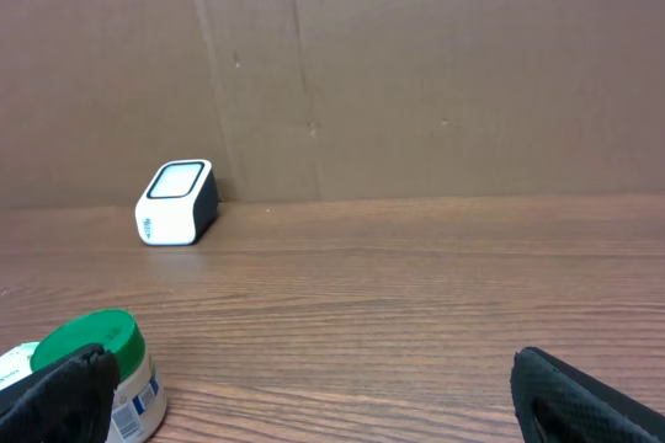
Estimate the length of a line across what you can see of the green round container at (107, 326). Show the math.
True span ~ 6.9 cm
Edges: (47, 336), (144, 349)
Span in pixels = sqrt((144 - 47)**2 + (349 - 336)**2) = 98 px
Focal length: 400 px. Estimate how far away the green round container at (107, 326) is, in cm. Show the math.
Distance from the camera = focal length * true span / span in pixels = 400 * 6.9 / 98 = 28.2 cm
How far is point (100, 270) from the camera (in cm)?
53.1
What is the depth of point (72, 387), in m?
0.08
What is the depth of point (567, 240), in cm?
46.3
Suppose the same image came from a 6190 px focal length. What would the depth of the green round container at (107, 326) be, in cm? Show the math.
Distance from the camera = focal length * true span / span in pixels = 6190 * 6.9 / 98 = 435.8 cm
